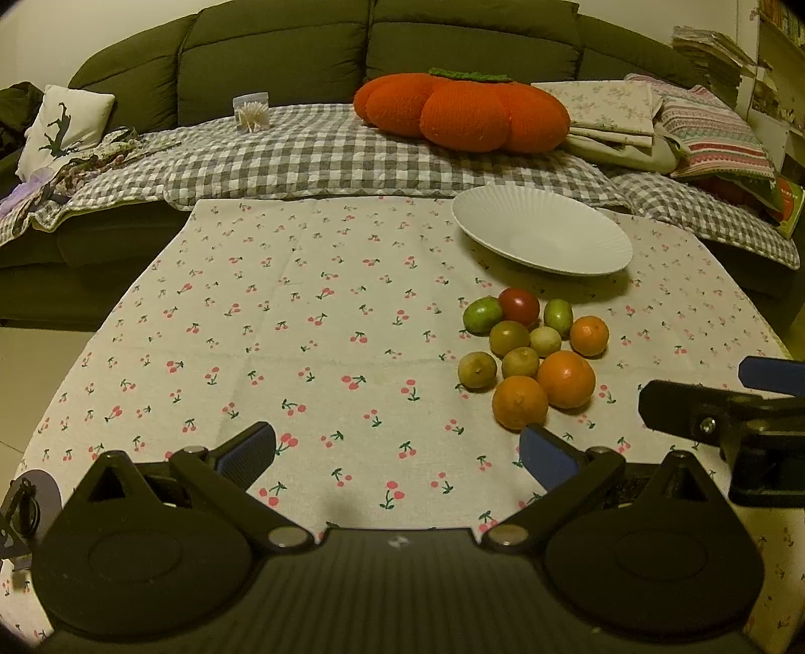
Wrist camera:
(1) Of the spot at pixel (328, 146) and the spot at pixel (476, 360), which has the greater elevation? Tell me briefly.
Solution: The spot at pixel (328, 146) is higher.
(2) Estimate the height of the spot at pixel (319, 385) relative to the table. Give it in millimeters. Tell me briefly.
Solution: It's 0 millimeters up.
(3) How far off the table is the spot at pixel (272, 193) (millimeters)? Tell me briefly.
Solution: Its height is 15 millimeters.
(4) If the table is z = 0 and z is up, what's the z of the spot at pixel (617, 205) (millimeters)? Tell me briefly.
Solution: It's 29 millimeters up.
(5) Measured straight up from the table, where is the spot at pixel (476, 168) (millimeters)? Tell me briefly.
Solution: It's 40 millimeters up.
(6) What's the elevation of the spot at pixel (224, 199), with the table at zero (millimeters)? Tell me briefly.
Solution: Its height is 17 millimeters.
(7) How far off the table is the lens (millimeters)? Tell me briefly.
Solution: It's 203 millimeters up.
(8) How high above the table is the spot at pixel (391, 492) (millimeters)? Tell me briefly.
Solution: Its height is 0 millimeters.
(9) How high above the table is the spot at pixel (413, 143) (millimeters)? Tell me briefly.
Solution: Its height is 62 millimeters.
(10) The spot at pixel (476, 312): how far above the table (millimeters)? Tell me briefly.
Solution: It's 18 millimeters up.
